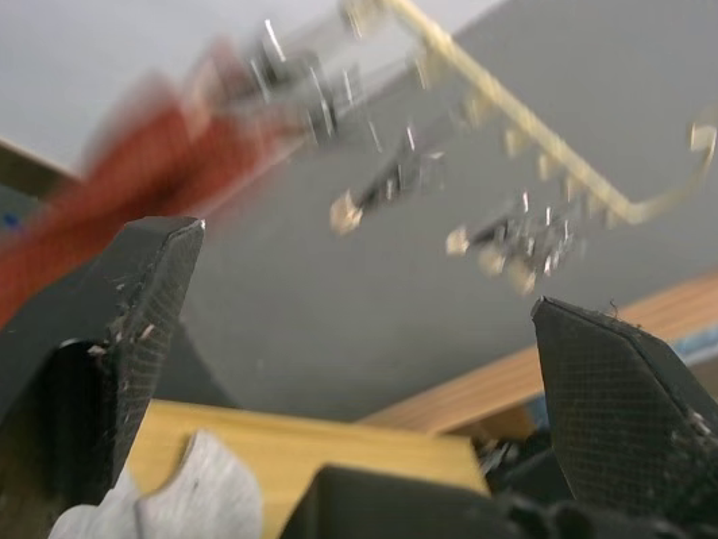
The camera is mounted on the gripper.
<question>Which is at a greater distance from the camera, the surface at (51,512) or the surface at (269,505)?</question>
<answer>the surface at (269,505)</answer>
<question>Which is at a greater distance from the camera, the surface at (195,496) or the surface at (112,276)?</question>
<answer>the surface at (195,496)</answer>
<question>please estimate depth for the surface at (101,287)</question>
<answer>6.8 centimeters</answer>
<question>Estimate the distance from the camera to the surface at (64,355).</question>
<answer>6.0 centimeters</answer>
<question>Tell me the distance between the camera and the surface at (648,438).</question>
<answer>7.5 centimeters</answer>
<question>How far is the surface at (51,512) to the surface at (195,496)?</question>
<answer>34.5 centimeters</answer>
